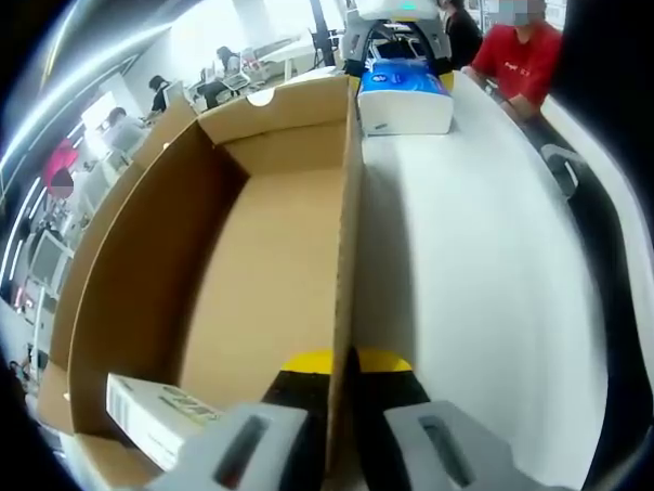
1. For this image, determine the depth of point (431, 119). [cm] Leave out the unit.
20.5
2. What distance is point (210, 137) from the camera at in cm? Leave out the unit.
19.6
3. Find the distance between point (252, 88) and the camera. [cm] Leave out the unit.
290.3
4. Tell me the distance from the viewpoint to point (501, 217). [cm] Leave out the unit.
14.7
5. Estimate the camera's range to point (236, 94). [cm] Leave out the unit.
279.5
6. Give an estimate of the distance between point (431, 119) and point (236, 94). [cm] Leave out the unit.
372.7
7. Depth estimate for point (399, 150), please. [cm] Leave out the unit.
21.7
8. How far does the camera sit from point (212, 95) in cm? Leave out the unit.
254.7
